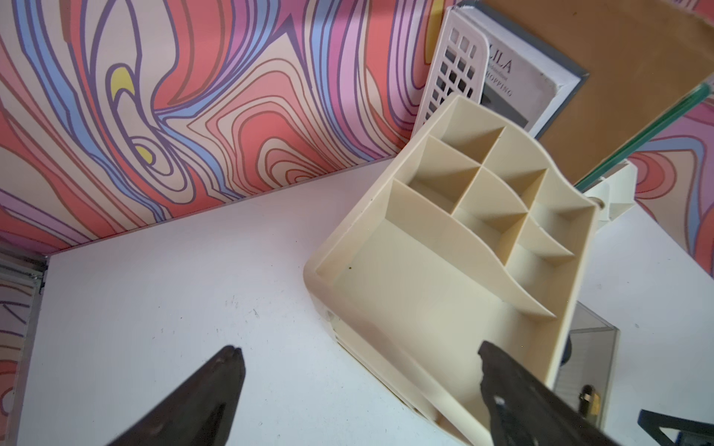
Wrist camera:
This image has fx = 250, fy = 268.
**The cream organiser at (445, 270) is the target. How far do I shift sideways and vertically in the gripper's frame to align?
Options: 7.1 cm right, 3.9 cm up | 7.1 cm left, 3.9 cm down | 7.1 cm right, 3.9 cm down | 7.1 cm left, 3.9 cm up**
7.1 cm right, 3.9 cm down

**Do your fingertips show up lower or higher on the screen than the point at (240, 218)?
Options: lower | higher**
lower

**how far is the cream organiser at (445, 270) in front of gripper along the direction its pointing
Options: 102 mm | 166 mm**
102 mm

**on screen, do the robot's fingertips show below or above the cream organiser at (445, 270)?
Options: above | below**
below

